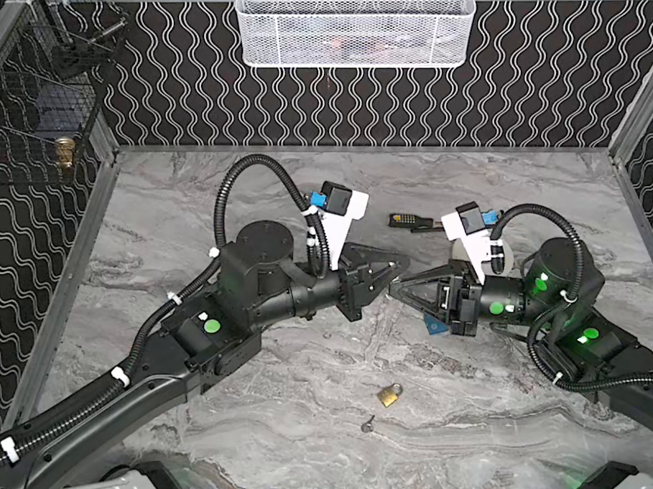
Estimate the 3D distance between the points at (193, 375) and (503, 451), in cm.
55.7
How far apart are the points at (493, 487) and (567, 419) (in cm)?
16.8
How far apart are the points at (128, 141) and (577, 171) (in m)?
1.028
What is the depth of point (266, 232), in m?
0.534
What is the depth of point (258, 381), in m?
0.892
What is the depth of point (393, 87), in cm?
113.8
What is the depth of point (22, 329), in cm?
93.9
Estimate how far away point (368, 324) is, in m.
0.956
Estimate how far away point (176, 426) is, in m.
0.848
